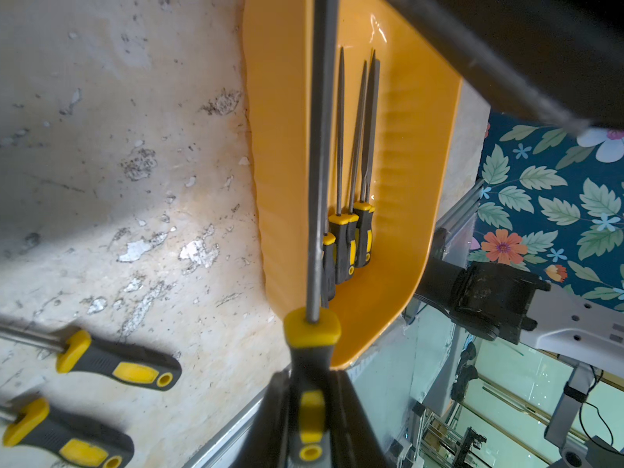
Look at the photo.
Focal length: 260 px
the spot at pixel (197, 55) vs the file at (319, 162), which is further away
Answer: spot at pixel (197, 55)
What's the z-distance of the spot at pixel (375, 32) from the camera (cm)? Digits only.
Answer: 20.4
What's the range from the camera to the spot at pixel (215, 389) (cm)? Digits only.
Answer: 19.9
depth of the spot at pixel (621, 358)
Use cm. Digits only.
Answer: 23.5
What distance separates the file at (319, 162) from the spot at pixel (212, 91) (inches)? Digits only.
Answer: 3.9
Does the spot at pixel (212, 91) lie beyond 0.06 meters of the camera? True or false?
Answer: True.
